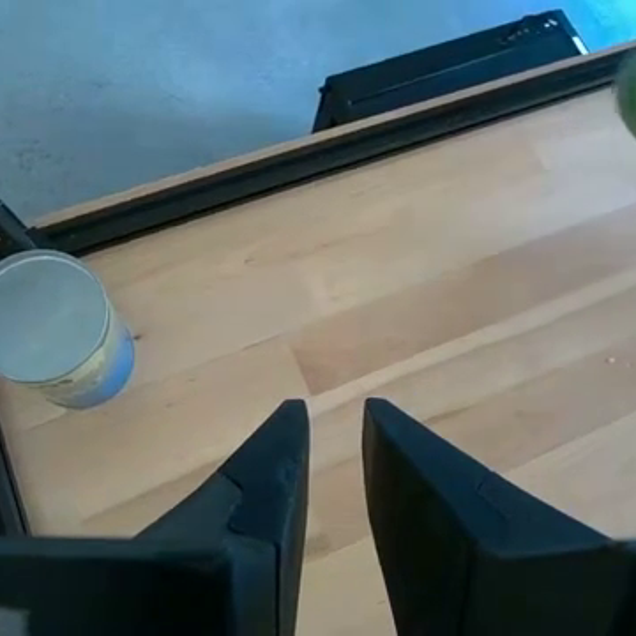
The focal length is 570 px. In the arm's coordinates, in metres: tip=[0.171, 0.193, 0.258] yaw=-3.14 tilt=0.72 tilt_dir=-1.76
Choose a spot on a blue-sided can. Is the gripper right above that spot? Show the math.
Blue-sided can: pixel (46, 327)
Where the gripper would land: (226, 500)
Offset right in the image ≈ -0.098 m
Offset up in the image ≈ 0.075 m
Image right, in the arm's axes = (cos(yaw), sin(yaw)) = (cos(-3.14), sin(-3.14)) = (-1.000, -0.002)
Image up, in the arm's axes = (-sin(yaw), cos(yaw)) = (0.002, -1.000)
Move = offset right · image right + offset up · image up = -0.098 · (-1.000, -0.002) + 0.075 · (0.002, -1.000) = (0.098, -0.075) m
New position = tip + move = (0.171, 0.193) + (0.098, -0.075) = (0.269, 0.118) m
Length of the move = √(0.098² + (-0.075)²) = 0.123 m
Lined up (within 0.02 m)? 0.123 ≥ 0.02, so no
